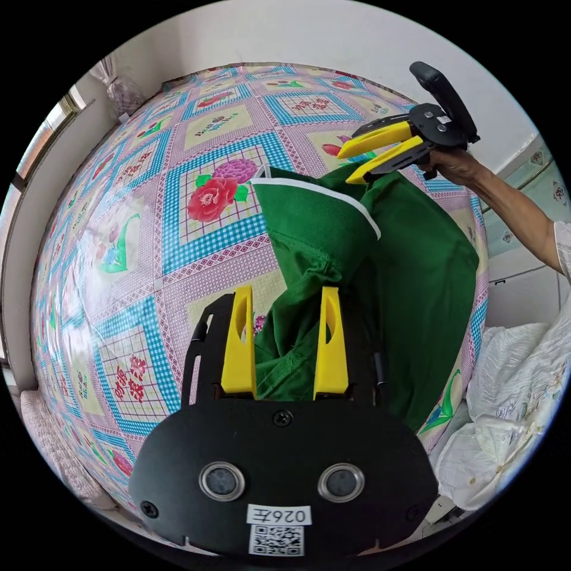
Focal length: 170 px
What is the depth value of the spot at pixel (x=423, y=319)?
23.2 centimeters from the camera.
Find the distance between the spot at pixel (x=250, y=196) and the camera.
Looks like 26.3 centimeters.
How far is the spot at pixel (x=260, y=163) from me, looking through this camera?
Depth: 27.6 centimeters.
Find the depth of the spot at pixel (x=150, y=266).
The camera is 24.5 centimeters from the spot at pixel (x=150, y=266).
What distance separates the spot at pixel (x=380, y=188) from the camera?
The spot at pixel (x=380, y=188) sits about 24.9 centimeters away.
